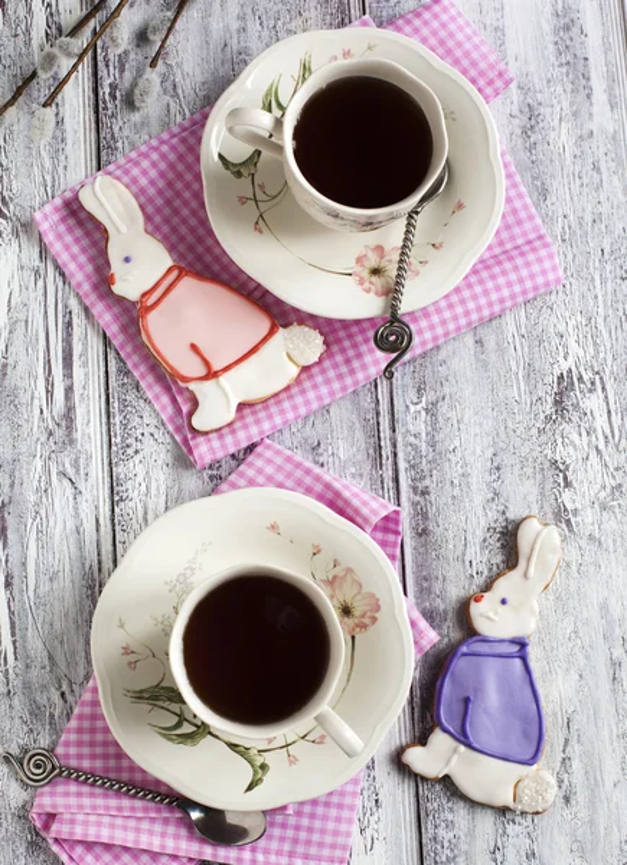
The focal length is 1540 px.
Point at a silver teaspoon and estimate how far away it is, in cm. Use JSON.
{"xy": [394, 325], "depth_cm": 73.6}
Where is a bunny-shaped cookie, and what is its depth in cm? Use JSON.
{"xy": [497, 689], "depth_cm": 75.0}
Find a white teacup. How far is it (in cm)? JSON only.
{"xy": [284, 143], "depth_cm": 67.8}
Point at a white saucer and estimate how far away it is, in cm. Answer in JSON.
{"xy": [152, 624], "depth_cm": 69.4}
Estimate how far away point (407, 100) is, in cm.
69.3
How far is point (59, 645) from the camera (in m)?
0.750
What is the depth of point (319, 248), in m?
0.717
